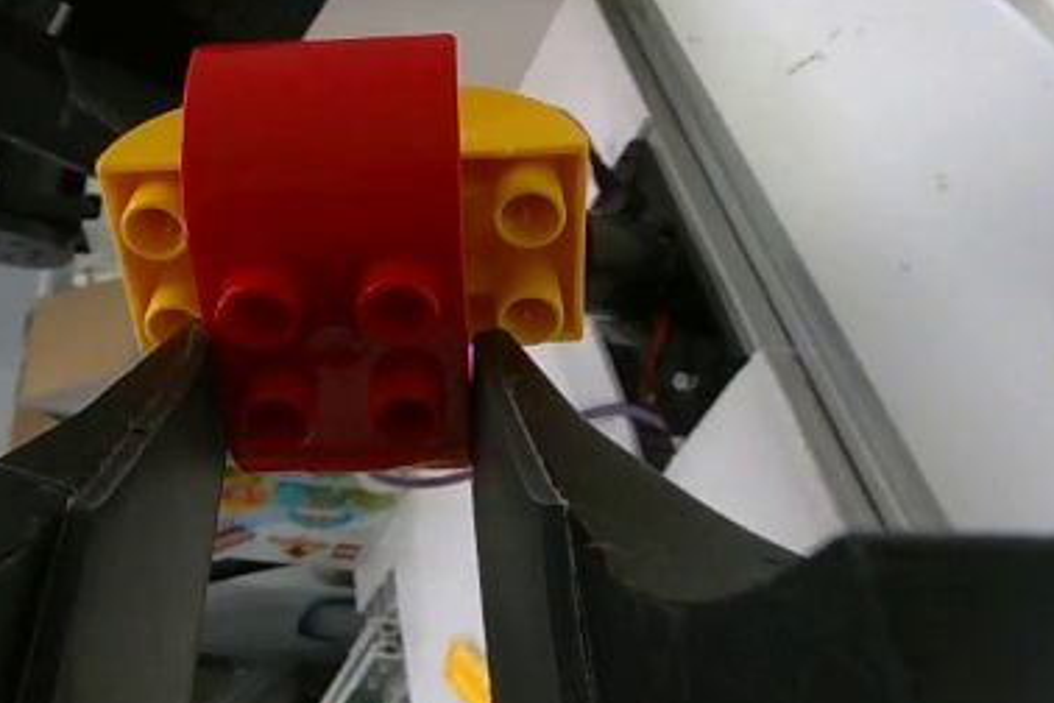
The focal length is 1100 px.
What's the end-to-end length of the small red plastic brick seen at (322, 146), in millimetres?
~54 millimetres
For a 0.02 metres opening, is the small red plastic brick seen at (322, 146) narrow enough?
no
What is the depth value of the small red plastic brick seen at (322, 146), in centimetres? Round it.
~12 centimetres
